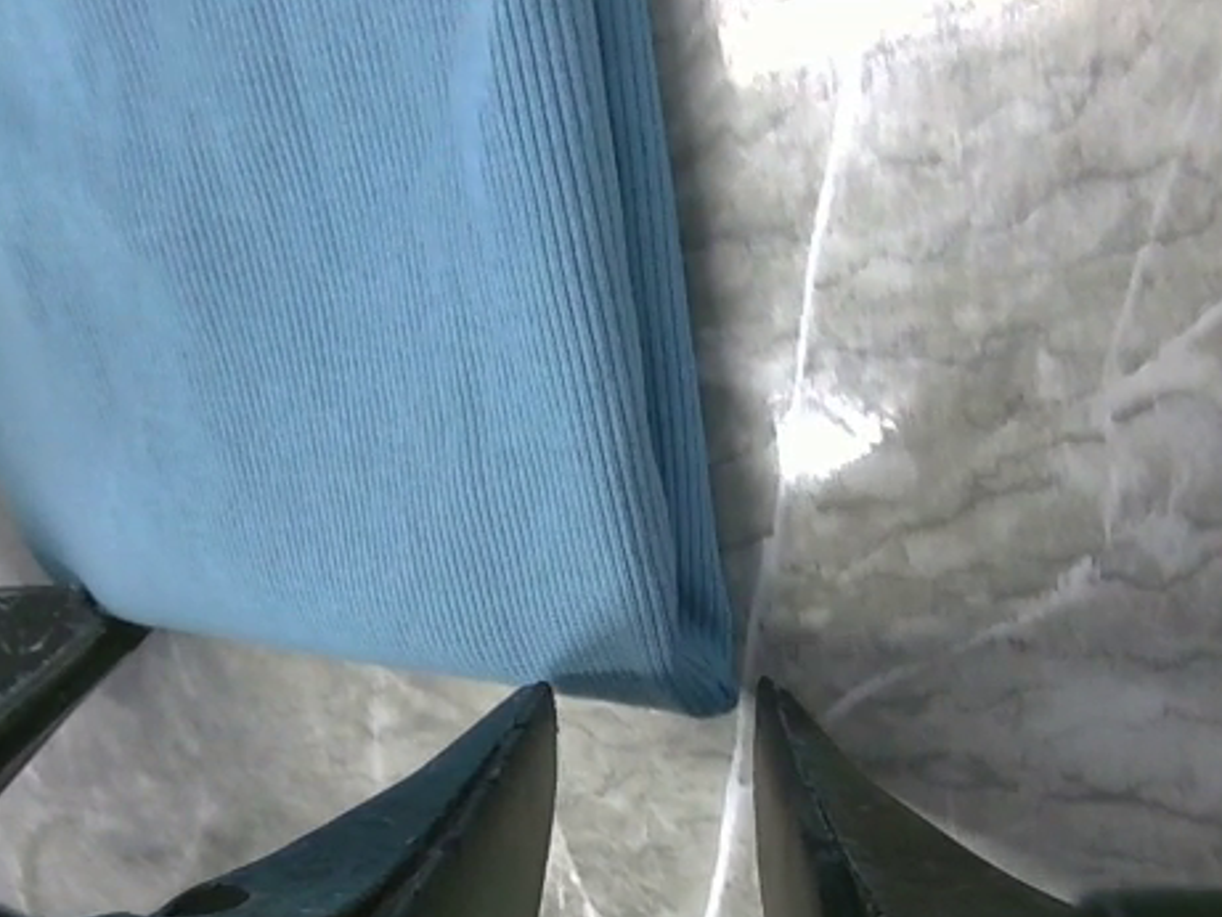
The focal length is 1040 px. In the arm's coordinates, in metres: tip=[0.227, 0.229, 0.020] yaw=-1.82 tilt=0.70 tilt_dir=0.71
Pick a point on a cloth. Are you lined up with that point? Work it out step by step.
Cloth: at (292, 247)
Spot straight below the gripper: (652, 715)
Gap right in the picture: about -0.057 m
Gap up in the picture: about 0.060 m
Picture right, in the arm's axes = (cos(yaw), sin(yaw)) = (cos(-1.82), sin(-1.82)) = (-0.247, -0.969)
Picture up, in the arm's axes = (-sin(yaw), cos(yaw)) = (0.969, -0.247)
Move = gap right * picture right + gap up * picture up = -0.057 * (-0.247, -0.969) + 0.060 * (0.969, -0.247) = (0.072, 0.040) m
New position = tip + move = (0.227, 0.229) + (0.072, 0.040) = (0.299, 0.269) m
Length of the move = sqrt(0.072^2 + 0.040^2) = 0.082 m
Lined up (within 0.02 m)? 0.082 >= 0.02, so no
